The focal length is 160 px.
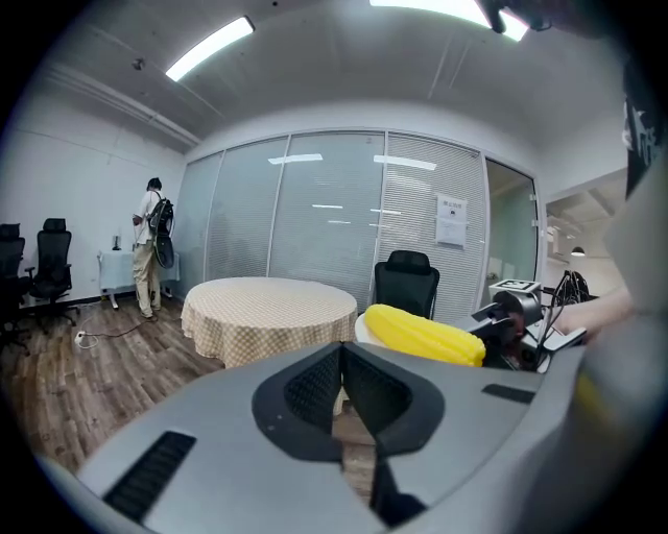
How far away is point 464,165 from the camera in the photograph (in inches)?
44.95

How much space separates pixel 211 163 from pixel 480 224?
339.4 centimetres

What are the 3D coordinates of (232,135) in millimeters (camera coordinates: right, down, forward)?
(-1450, -1846, 1578)

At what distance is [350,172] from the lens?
136.1 centimetres

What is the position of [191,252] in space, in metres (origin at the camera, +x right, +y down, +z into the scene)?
(-2.066, -0.196, 1.786)

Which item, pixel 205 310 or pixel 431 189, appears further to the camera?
pixel 431 189

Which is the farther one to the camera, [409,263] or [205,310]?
[409,263]

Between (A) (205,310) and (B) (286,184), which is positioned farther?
(B) (286,184)

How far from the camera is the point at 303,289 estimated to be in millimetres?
1052

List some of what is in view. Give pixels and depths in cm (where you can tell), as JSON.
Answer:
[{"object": "table", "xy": [270, 308], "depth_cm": 62.8}, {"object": "corn", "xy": [424, 335]}, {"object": "person", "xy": [147, 245]}]

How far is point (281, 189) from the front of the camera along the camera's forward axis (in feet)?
4.905

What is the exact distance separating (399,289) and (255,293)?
97.9 centimetres

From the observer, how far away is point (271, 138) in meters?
1.484

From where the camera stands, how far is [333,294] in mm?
1002

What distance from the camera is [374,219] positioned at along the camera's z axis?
4.411 feet

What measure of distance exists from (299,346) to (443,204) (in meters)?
1.552

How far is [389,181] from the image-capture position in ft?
4.257

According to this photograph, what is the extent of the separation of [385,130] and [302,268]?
1623 mm
